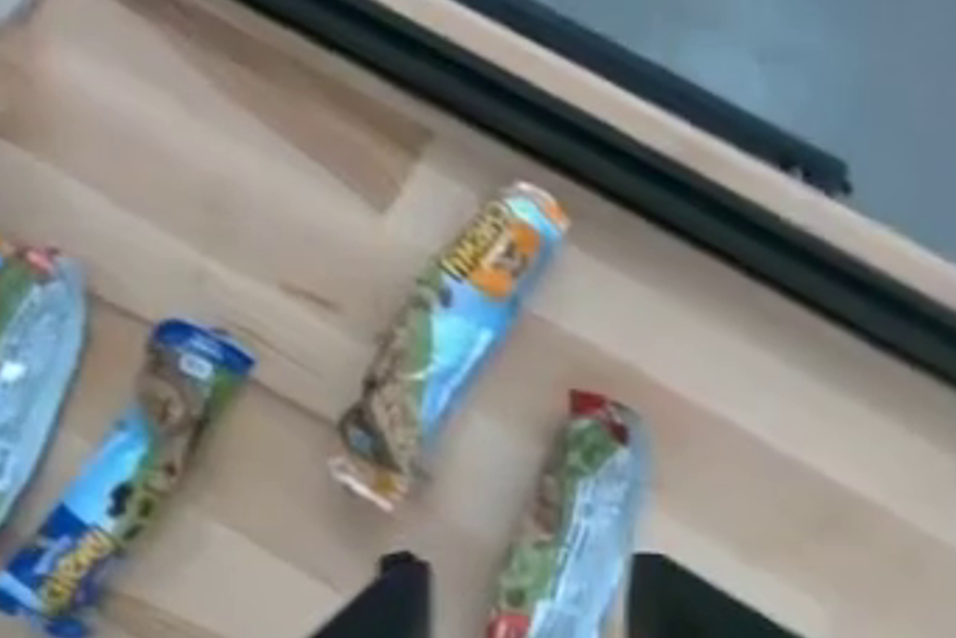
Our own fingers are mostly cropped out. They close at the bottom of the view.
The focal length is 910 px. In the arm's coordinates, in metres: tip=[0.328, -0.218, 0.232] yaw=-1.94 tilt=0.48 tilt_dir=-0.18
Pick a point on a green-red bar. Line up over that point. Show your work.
Green-red bar: at (557, 566)
Going straight down, the gripper lands at: (551, 566)
Error right in the picture ~ 0.002 m
Error up in the picture ~ 0.000 m
Picture right, in the arm's axes = (cos(yaw), sin(yaw)) = (cos(-1.94), sin(-1.94)) = (-0.361, -0.933)
Picture up, in the arm's axes = (-sin(yaw), cos(yaw)) = (0.933, -0.361)
Move = error right * picture right + error up * picture up = 0.002 * (-0.361, -0.933) + 0.000 * (0.933, -0.361) = (-0.001, -0.002) m
Goal = tip + move = (0.328, -0.218) + (-0.001, -0.002) = (0.327, -0.220) m
Length of the move = sqrt((-0.001)**2 + (-0.002)**2) = 0.002 m
Lined up already (within 0.02 m)? 0.002 < 0.02, so yes
